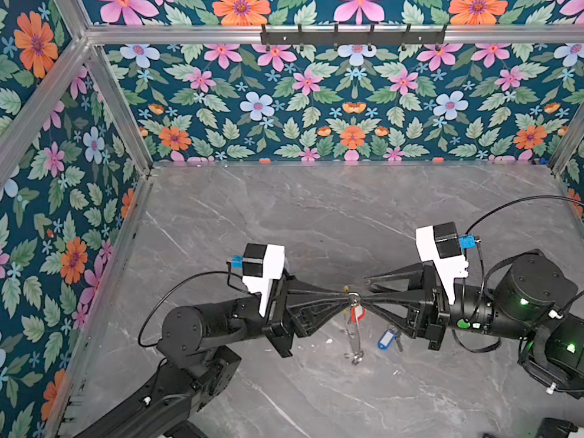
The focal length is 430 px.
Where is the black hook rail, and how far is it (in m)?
(372, 38), 0.941 m
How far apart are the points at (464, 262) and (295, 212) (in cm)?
67.7
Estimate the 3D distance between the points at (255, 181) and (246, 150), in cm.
10.3
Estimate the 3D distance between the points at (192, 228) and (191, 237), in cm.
3.3
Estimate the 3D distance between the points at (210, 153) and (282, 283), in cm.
76.7
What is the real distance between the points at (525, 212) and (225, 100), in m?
0.830
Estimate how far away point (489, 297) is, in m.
0.511
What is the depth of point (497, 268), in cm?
51.3
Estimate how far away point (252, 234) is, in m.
1.083
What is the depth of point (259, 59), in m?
1.021
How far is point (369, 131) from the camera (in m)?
1.187
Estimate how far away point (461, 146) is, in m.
1.229
